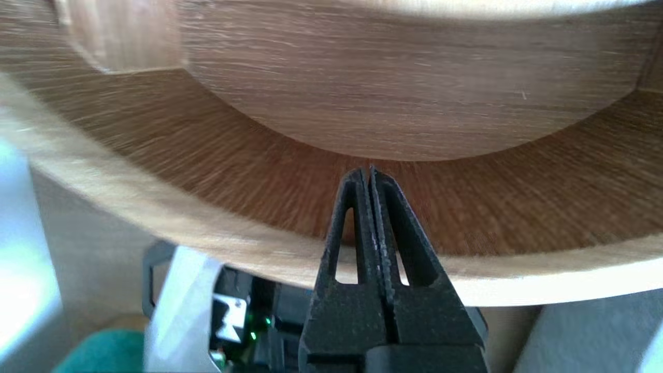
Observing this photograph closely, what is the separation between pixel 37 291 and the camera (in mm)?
860

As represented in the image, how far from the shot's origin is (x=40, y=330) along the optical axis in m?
0.873

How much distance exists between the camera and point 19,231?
795mm

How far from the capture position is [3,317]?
79.4 centimetres

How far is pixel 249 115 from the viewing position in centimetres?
18.4

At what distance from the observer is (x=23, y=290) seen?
2.719 feet
